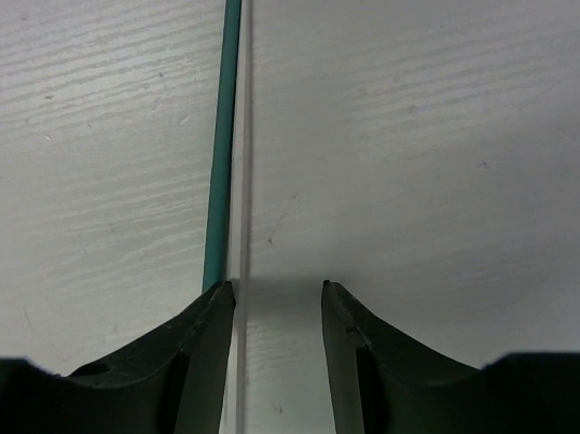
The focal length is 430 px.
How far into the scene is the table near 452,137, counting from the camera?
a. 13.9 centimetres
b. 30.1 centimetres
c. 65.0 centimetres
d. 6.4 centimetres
a
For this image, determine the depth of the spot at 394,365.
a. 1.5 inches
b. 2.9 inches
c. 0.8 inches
b
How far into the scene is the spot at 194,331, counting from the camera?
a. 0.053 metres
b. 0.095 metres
b
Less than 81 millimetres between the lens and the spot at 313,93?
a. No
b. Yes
a
